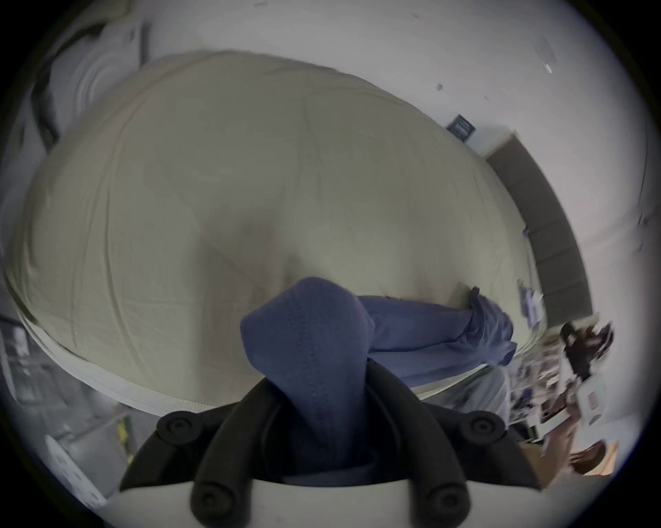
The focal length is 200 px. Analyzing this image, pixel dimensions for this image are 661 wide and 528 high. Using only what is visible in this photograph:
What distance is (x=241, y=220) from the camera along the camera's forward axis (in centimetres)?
25.1

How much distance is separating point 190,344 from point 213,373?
0.142ft

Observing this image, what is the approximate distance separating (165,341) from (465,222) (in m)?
0.637

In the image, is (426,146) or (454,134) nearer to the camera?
(426,146)

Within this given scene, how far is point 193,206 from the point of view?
23.6cm

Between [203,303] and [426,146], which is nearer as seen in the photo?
[203,303]

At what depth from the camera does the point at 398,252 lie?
312mm

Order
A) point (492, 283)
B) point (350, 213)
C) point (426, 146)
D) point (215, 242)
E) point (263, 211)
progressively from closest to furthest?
point (215, 242) → point (263, 211) → point (350, 213) → point (492, 283) → point (426, 146)

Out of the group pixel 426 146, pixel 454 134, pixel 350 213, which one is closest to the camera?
pixel 350 213

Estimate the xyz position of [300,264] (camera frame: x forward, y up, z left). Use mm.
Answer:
(255, 0, 40)

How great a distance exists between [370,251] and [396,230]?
0.076m

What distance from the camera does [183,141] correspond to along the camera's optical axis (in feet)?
0.876

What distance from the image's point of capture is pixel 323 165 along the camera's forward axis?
1.093 ft

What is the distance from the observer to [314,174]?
31.8 cm

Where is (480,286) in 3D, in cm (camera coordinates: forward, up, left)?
(36.1, -5.1, -34.2)

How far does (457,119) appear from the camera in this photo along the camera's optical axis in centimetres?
81.6

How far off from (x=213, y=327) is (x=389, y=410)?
21.1cm

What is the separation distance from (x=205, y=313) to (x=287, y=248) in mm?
135

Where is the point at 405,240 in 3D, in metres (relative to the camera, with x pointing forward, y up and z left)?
(0.327, 0.042, -0.130)

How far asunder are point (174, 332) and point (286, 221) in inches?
8.33

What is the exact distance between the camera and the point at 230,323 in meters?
0.203

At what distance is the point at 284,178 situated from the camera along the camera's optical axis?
297 mm
